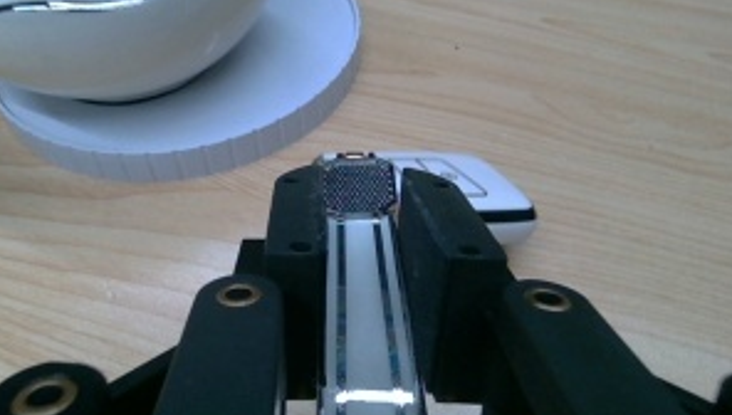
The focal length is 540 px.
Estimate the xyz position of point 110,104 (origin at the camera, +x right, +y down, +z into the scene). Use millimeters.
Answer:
(-102, -41, 204)

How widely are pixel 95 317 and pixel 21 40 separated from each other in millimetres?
87

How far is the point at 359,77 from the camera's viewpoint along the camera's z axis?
0.791ft

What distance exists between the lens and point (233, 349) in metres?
0.061

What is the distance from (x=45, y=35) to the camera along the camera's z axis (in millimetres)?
148

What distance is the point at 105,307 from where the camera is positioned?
0.165 metres

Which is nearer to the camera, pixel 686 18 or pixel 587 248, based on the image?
pixel 587 248

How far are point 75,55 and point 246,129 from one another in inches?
2.46

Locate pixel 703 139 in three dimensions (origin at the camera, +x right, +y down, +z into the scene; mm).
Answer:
(134, -27, 225)

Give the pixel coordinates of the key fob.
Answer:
[490,196]

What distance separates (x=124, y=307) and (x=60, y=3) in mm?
93

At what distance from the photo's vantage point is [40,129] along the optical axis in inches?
7.64

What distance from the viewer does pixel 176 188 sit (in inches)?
7.73

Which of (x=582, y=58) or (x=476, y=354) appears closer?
(x=476, y=354)

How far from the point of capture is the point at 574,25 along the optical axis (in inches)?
10.72

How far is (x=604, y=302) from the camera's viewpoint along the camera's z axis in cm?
17.7

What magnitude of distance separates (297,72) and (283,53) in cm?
1.6

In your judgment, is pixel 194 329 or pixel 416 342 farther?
pixel 416 342
